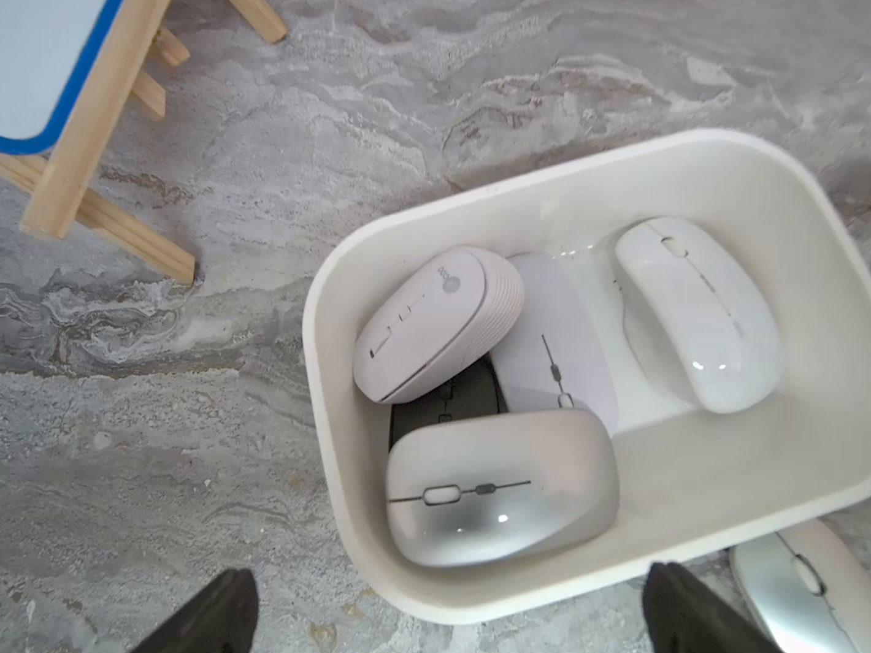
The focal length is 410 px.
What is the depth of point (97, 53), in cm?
19.2
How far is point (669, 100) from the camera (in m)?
0.273
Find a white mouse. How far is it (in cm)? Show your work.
Position in the image: (455, 308)
Endpoints: (360, 389), (508, 262)
Apparent span = sqrt((508 - 360)^2 + (389 - 262)^2) = 195 px
Real span: about 9.3 cm
Distance = focal length * real span / apparent span = 410 * 9.3 / 195 = 19.6 cm
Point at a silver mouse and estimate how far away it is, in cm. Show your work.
Position in the image: (504, 484)
Endpoints: (387, 504), (616, 469)
Apparent span = sqrt((616 - 387)^2 + (504 - 469)^2) = 232 px
Real span: about 10.4 cm
Distance = focal length * real span / apparent span = 410 * 10.4 / 232 = 18.4 cm
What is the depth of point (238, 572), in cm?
9.1
